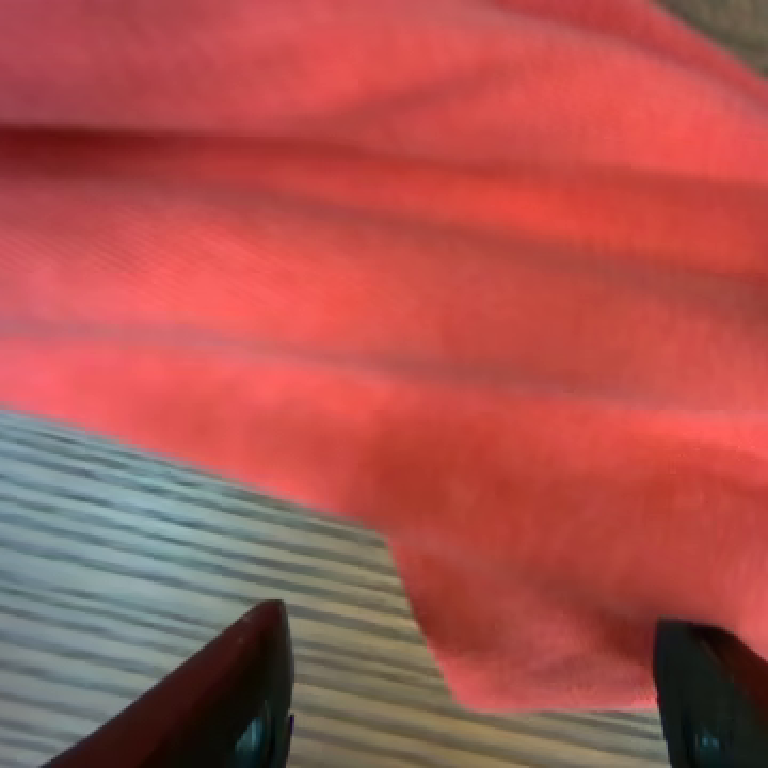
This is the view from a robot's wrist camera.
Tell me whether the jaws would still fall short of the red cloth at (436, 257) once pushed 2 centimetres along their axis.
yes
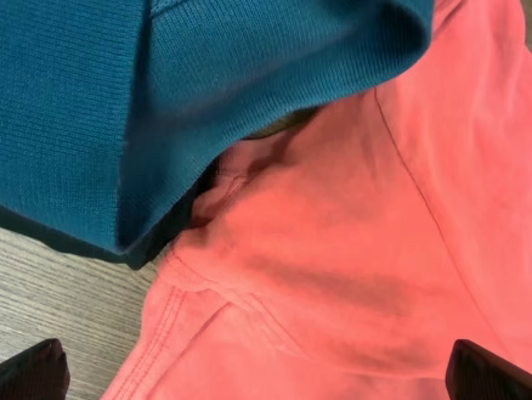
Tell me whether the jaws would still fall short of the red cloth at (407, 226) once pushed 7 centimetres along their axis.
yes
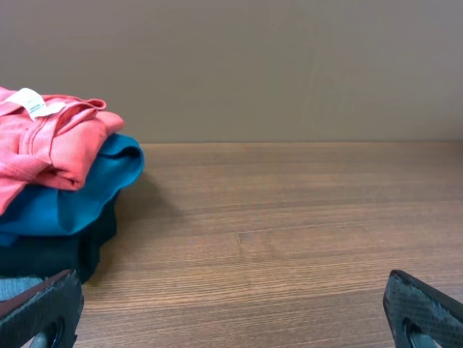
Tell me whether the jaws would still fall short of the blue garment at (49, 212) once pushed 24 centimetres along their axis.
no
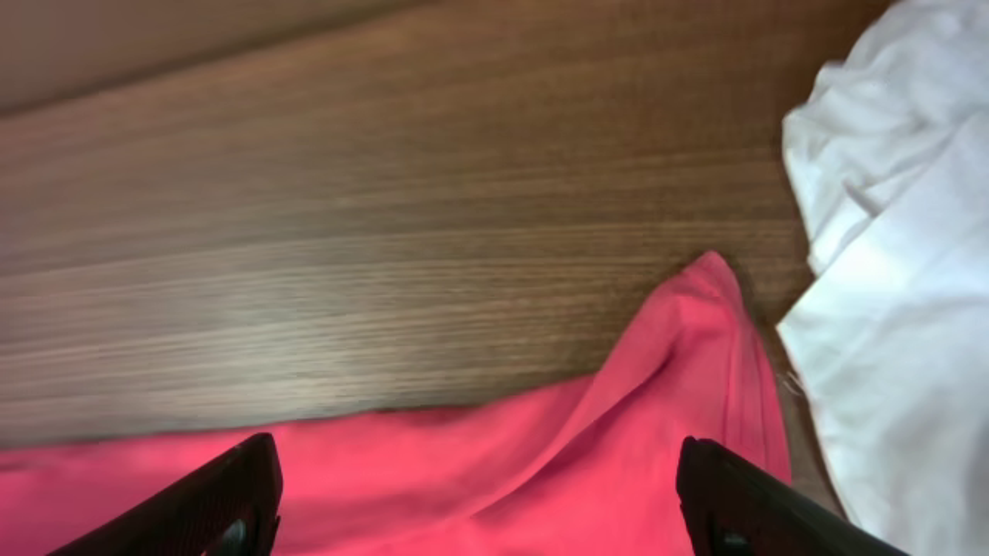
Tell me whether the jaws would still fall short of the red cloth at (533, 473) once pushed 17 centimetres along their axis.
no
